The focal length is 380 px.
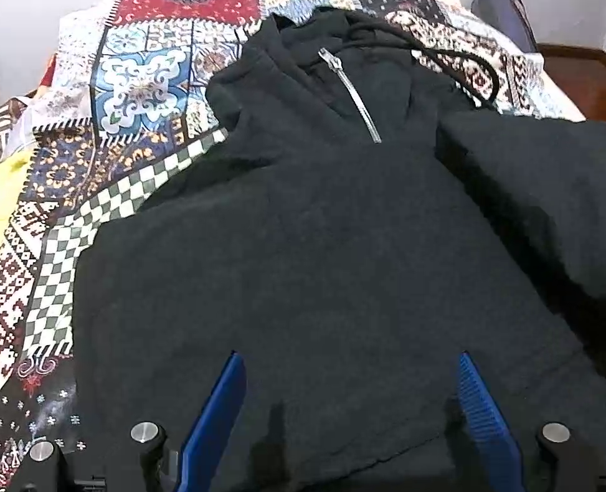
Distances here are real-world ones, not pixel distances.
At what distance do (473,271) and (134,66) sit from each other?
0.47 m

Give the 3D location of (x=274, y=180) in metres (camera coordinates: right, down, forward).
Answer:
(-0.020, -0.045, 0.261)

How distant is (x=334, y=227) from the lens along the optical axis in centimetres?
23.3

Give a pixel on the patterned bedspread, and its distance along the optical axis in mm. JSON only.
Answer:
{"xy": [143, 62], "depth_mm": 434}

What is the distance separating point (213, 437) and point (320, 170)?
0.666 ft

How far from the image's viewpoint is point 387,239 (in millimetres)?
223

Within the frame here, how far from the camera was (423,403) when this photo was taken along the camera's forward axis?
161 mm

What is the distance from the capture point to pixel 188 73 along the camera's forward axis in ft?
1.49

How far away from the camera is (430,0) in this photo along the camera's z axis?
1.618ft

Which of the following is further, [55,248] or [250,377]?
[55,248]

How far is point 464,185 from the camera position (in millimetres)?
240

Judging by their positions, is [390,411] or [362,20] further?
[362,20]

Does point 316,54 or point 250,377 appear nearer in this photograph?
point 250,377

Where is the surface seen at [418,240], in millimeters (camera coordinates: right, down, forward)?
(69, -4, 222)

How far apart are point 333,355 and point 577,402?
0.13 meters

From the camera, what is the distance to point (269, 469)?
149mm

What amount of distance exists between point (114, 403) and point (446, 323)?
190 millimetres

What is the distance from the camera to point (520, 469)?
0.06 meters

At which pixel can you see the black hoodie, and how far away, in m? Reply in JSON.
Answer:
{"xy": [351, 243], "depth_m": 0.224}
